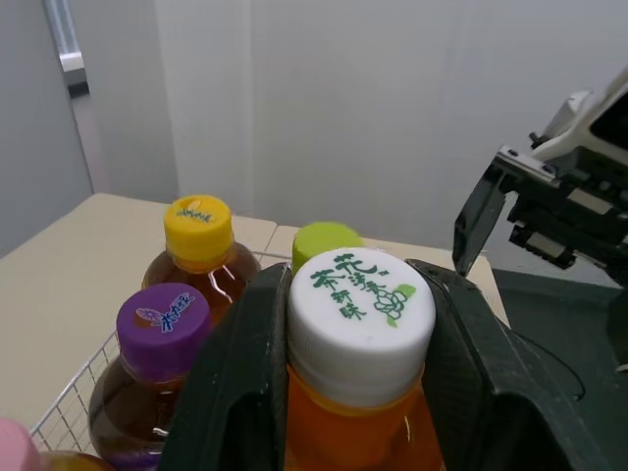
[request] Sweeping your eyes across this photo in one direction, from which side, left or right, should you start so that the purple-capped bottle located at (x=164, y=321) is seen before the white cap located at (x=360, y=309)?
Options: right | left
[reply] left
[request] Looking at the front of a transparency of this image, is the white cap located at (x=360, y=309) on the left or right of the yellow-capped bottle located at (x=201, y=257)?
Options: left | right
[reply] right
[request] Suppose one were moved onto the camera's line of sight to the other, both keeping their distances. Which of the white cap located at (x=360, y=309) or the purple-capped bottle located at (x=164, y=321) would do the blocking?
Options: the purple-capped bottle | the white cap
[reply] the white cap
